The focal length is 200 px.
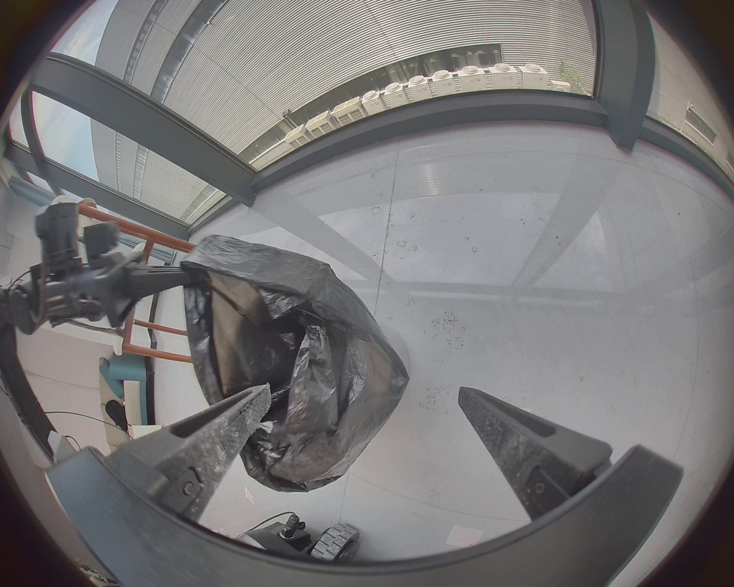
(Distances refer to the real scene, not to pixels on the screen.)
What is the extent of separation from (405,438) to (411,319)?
239 millimetres

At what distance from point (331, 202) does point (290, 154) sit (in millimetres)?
394

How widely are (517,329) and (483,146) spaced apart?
433 mm

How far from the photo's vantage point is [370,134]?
0.515 metres

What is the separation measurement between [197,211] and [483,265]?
6.684 ft

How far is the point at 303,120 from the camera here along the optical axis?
1.800 feet

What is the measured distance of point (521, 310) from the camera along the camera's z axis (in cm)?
28.8

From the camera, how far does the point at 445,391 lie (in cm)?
32.3

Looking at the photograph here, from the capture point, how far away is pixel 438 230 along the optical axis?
1.285 ft

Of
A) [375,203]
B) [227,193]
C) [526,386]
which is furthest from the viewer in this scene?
[227,193]

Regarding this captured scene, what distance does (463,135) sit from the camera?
1.325ft

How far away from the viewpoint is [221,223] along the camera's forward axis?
3.582ft

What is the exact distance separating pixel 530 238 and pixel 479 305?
16.5 cm

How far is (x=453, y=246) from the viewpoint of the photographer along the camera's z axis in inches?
14.54

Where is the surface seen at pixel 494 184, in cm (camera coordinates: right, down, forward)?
(27.9, -23.9, 34.7)

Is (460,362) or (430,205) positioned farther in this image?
(430,205)

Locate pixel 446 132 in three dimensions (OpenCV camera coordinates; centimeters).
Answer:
(22.4, -44.8, 42.9)

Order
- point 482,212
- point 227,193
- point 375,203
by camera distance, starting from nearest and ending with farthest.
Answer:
point 482,212 < point 375,203 < point 227,193

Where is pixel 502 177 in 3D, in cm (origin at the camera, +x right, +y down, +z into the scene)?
(29.7, -25.4, 34.0)

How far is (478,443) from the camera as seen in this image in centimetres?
27.0

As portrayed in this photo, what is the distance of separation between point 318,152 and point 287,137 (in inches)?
6.94

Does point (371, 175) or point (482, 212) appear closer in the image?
point (482, 212)

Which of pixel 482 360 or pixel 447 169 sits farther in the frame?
pixel 447 169
